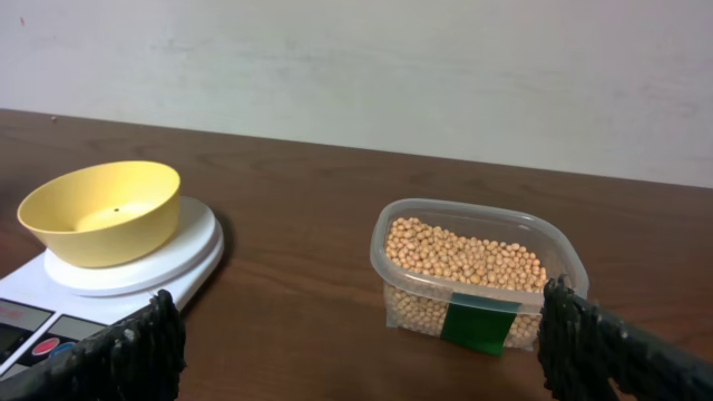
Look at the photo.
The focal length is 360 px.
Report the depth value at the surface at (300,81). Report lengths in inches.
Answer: Approximately 22.5 inches
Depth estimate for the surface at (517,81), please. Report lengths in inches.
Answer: Approximately 20.2 inches
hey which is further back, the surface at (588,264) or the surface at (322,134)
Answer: The surface at (322,134)
